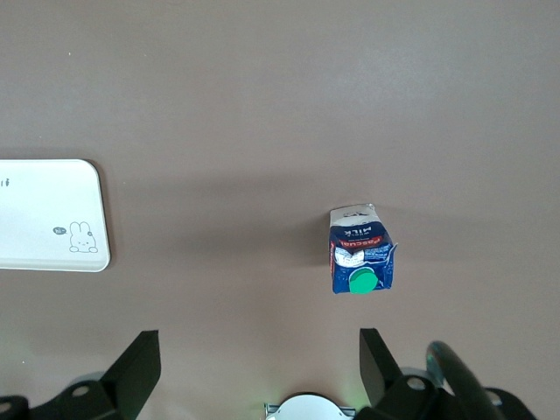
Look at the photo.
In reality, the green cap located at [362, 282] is 3.5 centimeters wide.
